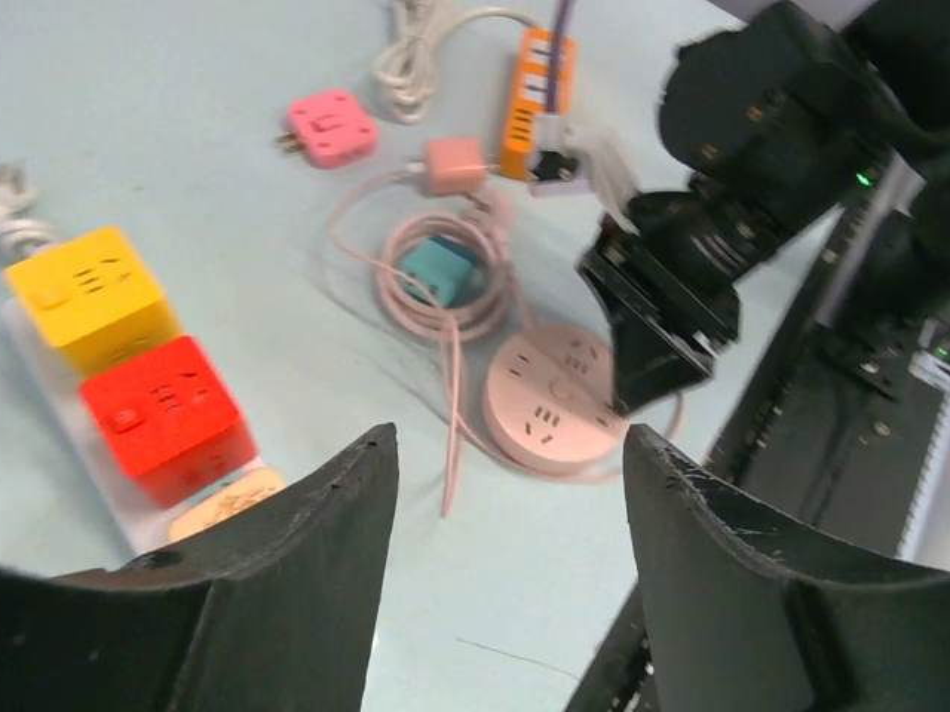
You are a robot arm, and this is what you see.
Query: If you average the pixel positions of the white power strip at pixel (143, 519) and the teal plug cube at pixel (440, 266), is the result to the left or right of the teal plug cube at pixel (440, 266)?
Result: Left
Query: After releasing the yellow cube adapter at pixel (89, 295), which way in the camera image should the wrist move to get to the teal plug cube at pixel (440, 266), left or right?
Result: Right
